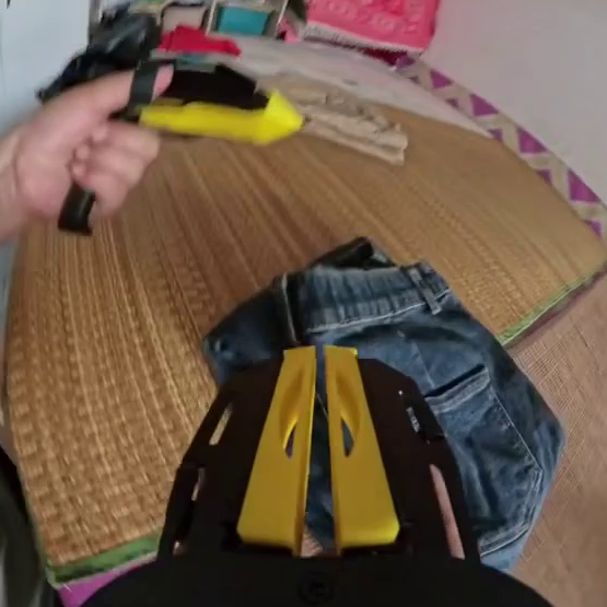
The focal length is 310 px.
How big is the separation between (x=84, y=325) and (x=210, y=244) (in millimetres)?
235

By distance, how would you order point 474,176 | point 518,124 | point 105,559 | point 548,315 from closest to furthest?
point 105,559 < point 548,315 < point 474,176 < point 518,124

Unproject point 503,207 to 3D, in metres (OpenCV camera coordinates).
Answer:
(0.751, -0.395, 1.030)

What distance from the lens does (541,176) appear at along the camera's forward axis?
1.80 m

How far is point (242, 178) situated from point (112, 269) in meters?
0.34

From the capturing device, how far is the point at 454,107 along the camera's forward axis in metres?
2.21

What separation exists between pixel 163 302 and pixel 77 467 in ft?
0.80

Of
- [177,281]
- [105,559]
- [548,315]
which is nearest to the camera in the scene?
[105,559]

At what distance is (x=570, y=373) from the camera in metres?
0.58

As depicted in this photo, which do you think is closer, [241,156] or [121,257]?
[121,257]

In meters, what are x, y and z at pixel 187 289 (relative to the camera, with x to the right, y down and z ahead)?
(-0.171, -0.024, 0.449)

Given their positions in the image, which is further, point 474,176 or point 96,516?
point 474,176

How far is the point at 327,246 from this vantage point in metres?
0.58

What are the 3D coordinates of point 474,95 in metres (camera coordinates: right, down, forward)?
(1.362, -1.805, 2.095)

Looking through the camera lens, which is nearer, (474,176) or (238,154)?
(238,154)

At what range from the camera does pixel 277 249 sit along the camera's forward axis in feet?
1.78

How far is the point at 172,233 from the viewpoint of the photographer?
0.51 m

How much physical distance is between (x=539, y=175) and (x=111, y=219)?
2.51 m

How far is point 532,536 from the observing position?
324 millimetres

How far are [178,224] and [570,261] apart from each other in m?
1.38

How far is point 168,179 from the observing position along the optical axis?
59.7cm

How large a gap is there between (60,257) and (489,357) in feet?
2.42

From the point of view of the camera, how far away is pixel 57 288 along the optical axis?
15.52 inches
